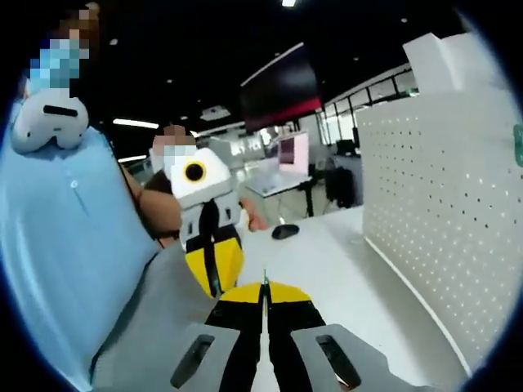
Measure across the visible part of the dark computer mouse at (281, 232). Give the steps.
True size ≈ 8.7 cm
Endpoints: (272, 232), (297, 232)
Size in the image = 297 - 272 = 25 px
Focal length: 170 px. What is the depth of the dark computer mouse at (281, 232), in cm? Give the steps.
Distance from the camera = focal length × true size / size in the image = 170 × 8.7 / 25 = 59.2 cm
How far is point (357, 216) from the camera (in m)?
0.61
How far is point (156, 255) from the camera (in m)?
0.28
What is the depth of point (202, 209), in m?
0.21
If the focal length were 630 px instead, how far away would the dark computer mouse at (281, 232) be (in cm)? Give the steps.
Distance from the camera = focal length × true size / size in the image = 630 × 8.7 / 25 = 219.2 cm
